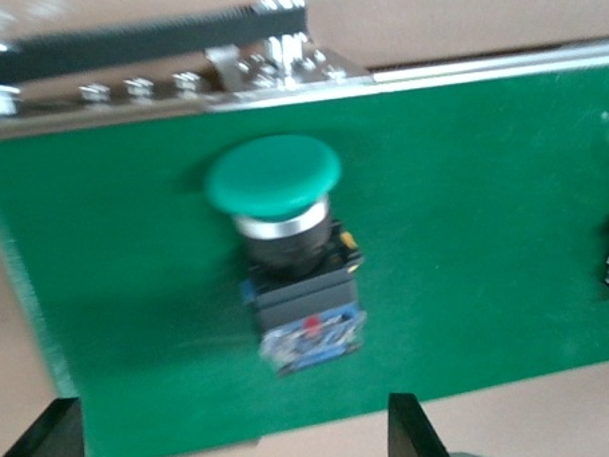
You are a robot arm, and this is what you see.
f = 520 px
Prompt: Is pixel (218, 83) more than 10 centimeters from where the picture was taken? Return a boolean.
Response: True

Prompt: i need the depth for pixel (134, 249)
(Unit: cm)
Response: About 17.5 centimeters.

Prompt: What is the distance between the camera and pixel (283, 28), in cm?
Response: Approximately 18.3 centimeters.

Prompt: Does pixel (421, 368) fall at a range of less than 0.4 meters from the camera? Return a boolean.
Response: True

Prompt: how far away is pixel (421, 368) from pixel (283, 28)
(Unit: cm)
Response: Around 15.2 centimeters, point to point.

